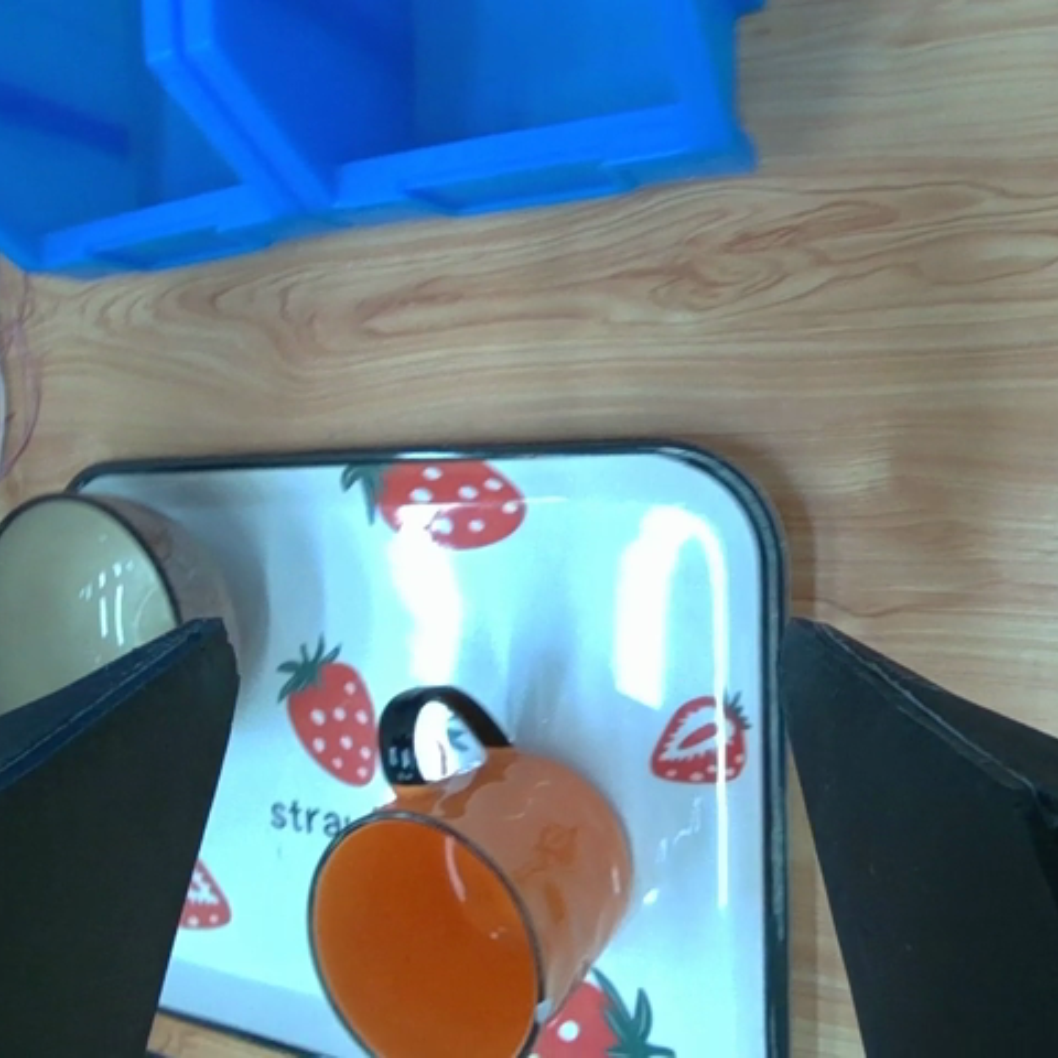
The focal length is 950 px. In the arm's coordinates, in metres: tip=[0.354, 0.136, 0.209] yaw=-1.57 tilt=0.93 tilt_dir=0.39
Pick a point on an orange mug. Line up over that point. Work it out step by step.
Orange mug: pixel (470, 946)
Spot straight below the gripper: (761, 551)
Offset right in the image ≈ -0.104 m
Offset up in the image ≈ -0.151 m
Image right, in the arm's axes = (cos(yaw), sin(yaw)) = (cos(-1.57), sin(-1.57)) = (0.001, -1.000)
Image up, in the arm's axes = (-sin(yaw), cos(yaw)) = (1.000, 0.001)
Move = offset right * image right + offset up * image up = -0.104 * (0.001, -1.000) + (-0.151) * (1.000, 0.001) = (-0.151, 0.104) m
Target = tip + move = (0.354, 0.136) + (-0.151, 0.104) = (0.203, 0.240) m
Length of the move = sqrt((-0.151)^2 + 0.104^2) = 0.183 m
Already lined up (within 0.02 m)? 0.183 >= 0.02, so no
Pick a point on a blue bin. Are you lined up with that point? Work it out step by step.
Blue bin: pixel (413, 109)
Spot straight below the gripper: (761, 551)
Offset right in the image ≈ -0.137 m
Offset up in the image ≈ 0.169 m
Image right, in the arm's axes = (cos(yaw), sin(yaw)) = (cos(-1.57), sin(-1.57)) = (0.001, -1.000)
Image up, in the arm's axes = (-sin(yaw), cos(yaw)) = (1.000, 0.001)
Move = offset right * image right + offset up * image up = -0.137 * (0.001, -1.000) + 0.169 * (1.000, 0.001) = (0.169, 0.137) m
Target = tip + move = (0.354, 0.136) + (0.169, 0.137) = (0.523, 0.273) m
Length of the move = sqrt(0.169^2 + 0.137^2) = 0.218 m
Lined up (within 0.02 m)? 0.218 >= 0.02, so no
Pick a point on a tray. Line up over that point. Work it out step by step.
Tray: pixel (569, 594)
Spot straight below the gripper: (761, 551)
Offset right in the image ≈ -0.074 m
Offset up in the image ≈ -0.019 m
Image right, in the arm's axes = (cos(yaw), sin(yaw)) = (cos(-1.57), sin(-1.57)) = (0.001, -1.000)
Image up, in the arm's axes = (-sin(yaw), cos(yaw)) = (1.000, 0.001)
Move = offset right * image right + offset up * image up = -0.074 * (0.001, -1.000) + (-0.019) * (1.000, 0.001) = (-0.019, 0.074) m
Target = tip + move = (0.354, 0.136) + (-0.019, 0.074) = (0.335, 0.210) m
Length of the move = sqrt((-0.019)^2 + 0.074^2) = 0.076 m
Already lined up (within 0.02 m)? 0.076 >= 0.02, so no
